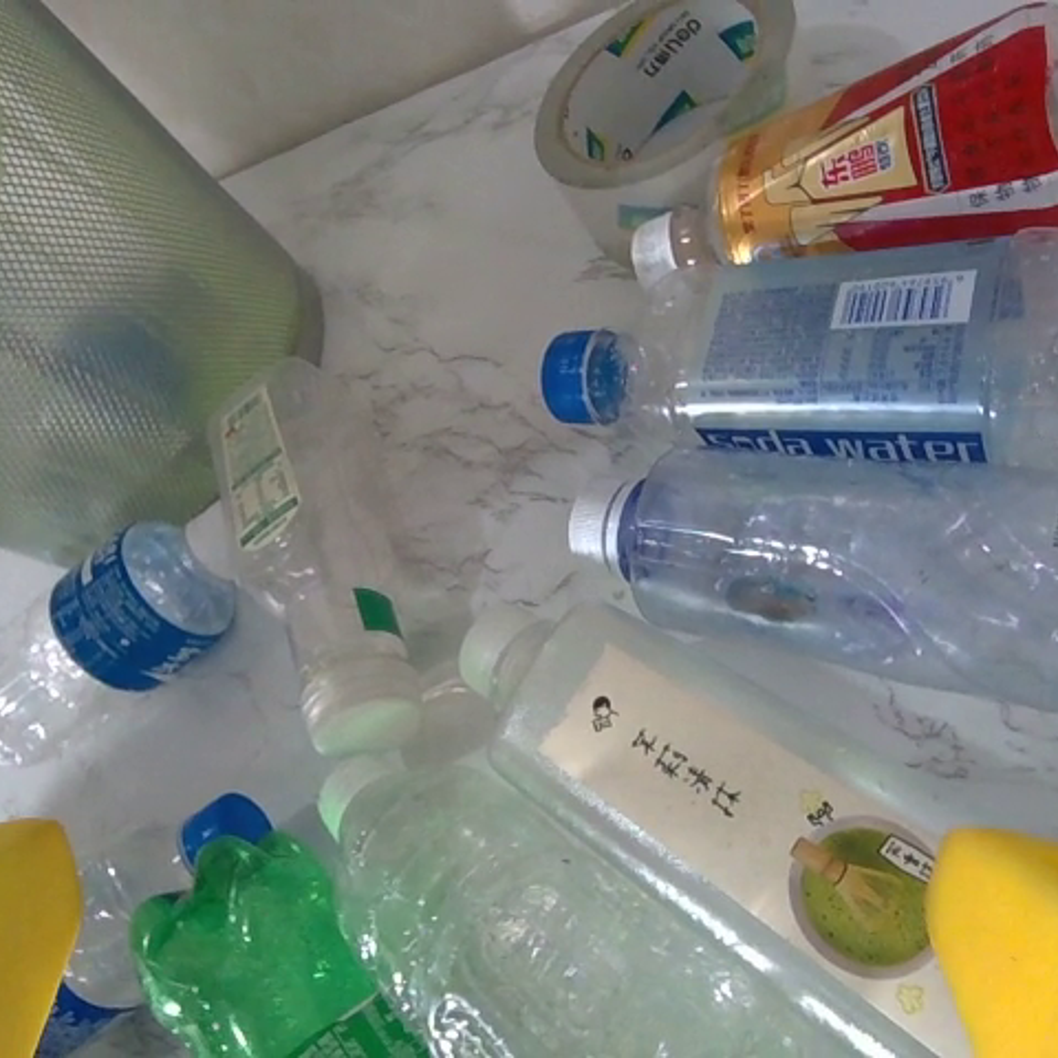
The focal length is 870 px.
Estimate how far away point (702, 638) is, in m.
0.270
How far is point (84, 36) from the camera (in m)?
0.507
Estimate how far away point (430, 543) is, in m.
0.350
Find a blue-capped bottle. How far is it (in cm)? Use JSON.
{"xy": [922, 353], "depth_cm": 20.9}
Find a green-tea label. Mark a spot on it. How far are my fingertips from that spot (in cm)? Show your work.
Where the fingertips would meet: at (503, 871), depth ≈ 9.3 cm
Green-tea label: at (799, 847), depth ≈ 17.8 cm
Forward = object depth - fingertip depth = 17.8 - 9.3 = 8.5 cm
Right of the fingertips ≈ 6.2 cm
Down from the fingertips ≈ 2.8 cm
Straight-line distance = √(forward² + right² + down²) = √(8.5² + 6.2² + 2.8²) = 10.9 cm
